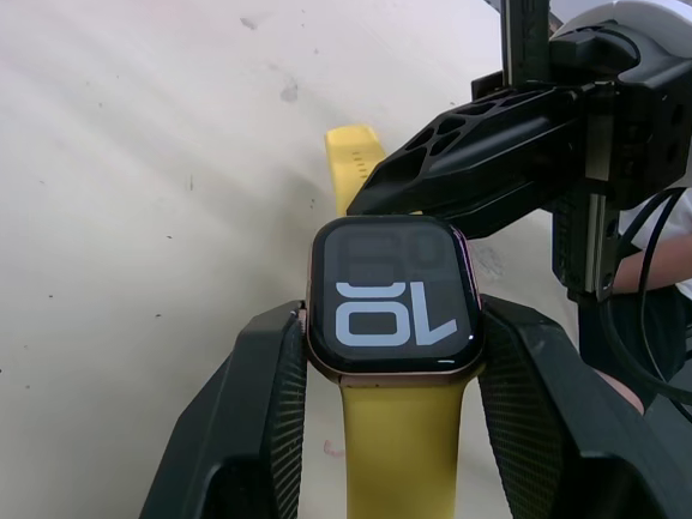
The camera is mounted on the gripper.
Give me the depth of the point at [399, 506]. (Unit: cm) 8.5 centimeters
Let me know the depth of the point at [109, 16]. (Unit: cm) 22.5 centimeters
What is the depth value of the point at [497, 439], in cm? 8.4 centimeters
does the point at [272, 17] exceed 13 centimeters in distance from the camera yes
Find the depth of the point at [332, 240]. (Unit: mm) 101 millimeters
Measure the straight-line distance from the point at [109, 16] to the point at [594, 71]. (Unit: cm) 21.6 centimeters
